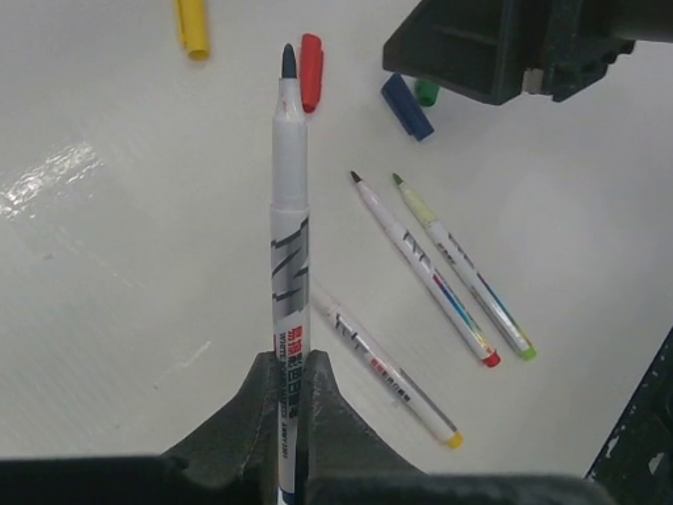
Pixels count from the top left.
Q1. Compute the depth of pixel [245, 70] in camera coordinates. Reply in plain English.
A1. I'd estimate 10.6 in.

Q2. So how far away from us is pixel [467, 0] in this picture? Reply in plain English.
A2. Looks like 8.7 in.

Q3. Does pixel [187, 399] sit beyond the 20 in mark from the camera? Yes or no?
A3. No.

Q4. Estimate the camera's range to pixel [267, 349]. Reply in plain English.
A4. Maybe 9.5 in.

